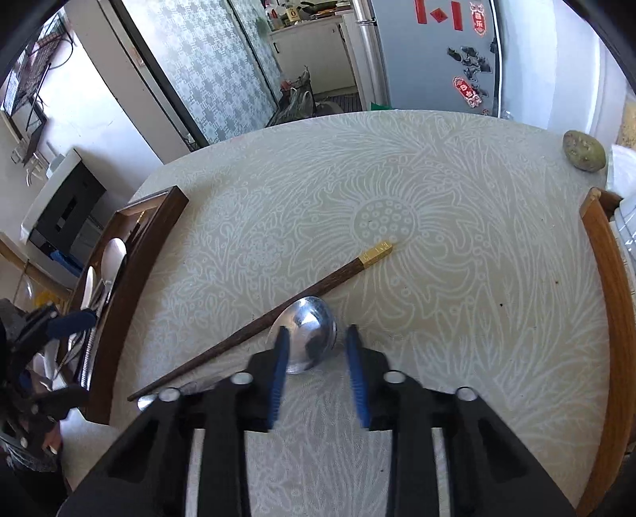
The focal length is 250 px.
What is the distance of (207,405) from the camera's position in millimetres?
61

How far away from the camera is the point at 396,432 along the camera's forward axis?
0.054 meters

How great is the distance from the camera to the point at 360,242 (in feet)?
0.534

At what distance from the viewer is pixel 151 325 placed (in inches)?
7.09

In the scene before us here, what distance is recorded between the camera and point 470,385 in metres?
0.098

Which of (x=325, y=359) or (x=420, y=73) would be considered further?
(x=420, y=73)

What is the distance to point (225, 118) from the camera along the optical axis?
94.8 cm

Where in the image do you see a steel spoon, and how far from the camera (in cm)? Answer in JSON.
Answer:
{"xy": [308, 332], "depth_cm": 11.5}

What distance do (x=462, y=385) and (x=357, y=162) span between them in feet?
0.645

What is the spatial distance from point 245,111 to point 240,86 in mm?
167

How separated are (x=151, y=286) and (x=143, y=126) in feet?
2.069

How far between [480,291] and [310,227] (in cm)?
12.7

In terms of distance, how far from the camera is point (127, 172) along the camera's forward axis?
2.033 ft

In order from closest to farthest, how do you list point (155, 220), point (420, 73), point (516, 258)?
point (516, 258), point (155, 220), point (420, 73)

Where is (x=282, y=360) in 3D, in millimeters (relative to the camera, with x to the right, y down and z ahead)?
(-14, 37, 93)

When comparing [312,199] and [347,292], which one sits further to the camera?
[312,199]

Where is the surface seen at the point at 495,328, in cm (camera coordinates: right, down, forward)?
(10.0, 3.4, 10.7)

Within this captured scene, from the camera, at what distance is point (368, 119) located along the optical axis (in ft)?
0.824

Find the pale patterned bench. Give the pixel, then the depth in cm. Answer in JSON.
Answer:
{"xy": [457, 223], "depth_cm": 14.8}
